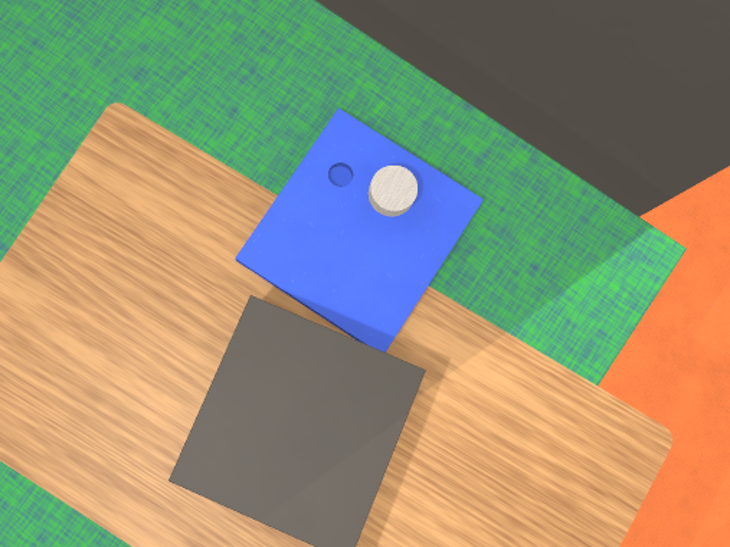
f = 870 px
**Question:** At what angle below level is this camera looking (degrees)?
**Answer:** 79

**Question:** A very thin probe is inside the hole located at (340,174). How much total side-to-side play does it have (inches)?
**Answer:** 1.0

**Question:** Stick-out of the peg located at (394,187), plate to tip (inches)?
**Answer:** 0.9

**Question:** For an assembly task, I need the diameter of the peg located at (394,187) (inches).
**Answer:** 1.8

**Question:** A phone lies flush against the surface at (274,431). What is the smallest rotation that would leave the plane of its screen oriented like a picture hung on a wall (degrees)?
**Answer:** 90

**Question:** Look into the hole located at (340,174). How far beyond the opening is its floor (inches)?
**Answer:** 0.5

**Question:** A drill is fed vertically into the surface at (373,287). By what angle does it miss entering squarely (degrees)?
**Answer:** 0

